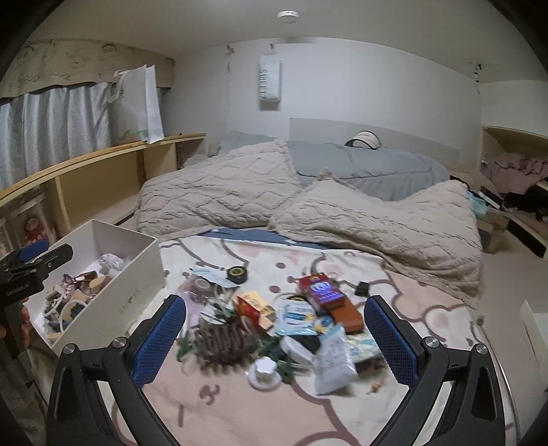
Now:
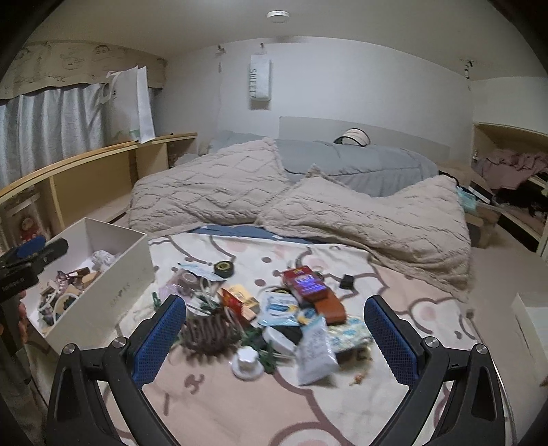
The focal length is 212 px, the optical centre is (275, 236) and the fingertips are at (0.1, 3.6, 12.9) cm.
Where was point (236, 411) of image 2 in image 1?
[253, 422]
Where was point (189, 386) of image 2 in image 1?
[205, 397]
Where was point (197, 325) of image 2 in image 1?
[213, 334]
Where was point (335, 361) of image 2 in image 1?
[355, 371]
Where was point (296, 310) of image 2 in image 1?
[313, 319]
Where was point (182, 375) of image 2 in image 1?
[197, 385]
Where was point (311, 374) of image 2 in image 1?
[330, 383]
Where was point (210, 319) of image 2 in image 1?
[226, 328]
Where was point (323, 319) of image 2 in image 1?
[342, 329]
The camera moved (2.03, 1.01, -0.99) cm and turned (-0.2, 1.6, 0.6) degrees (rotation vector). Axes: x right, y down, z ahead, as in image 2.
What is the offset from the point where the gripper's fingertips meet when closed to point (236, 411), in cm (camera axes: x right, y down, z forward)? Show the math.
Same point in image 1: (253, 422)
Lens distortion: too large to triangulate
Depth by eye ≈ 20.1 cm
Right of the camera ≈ -5.1 cm
Down from the camera ≈ 22.7 cm
Offset = (right, down, depth) - fingertips = (-5.1, 22.7, 20.1) - (0.1, 3.6, 12.9) = (-5.2, 19.1, 7.2) cm
Between the fingers? no
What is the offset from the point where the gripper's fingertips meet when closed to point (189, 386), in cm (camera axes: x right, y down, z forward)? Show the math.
Same point in image 1: (205, 397)
Lens distortion: too large to triangulate
Depth by eye ≈ 22.7 cm
Right of the camera ≈ -12.2 cm
Down from the camera ≈ 21.2 cm
Offset = (right, down, depth) - fingertips = (-12.2, 21.2, 22.7) - (0.1, 3.6, 12.9) = (-12.3, 17.6, 9.8) cm
Between the fingers? no
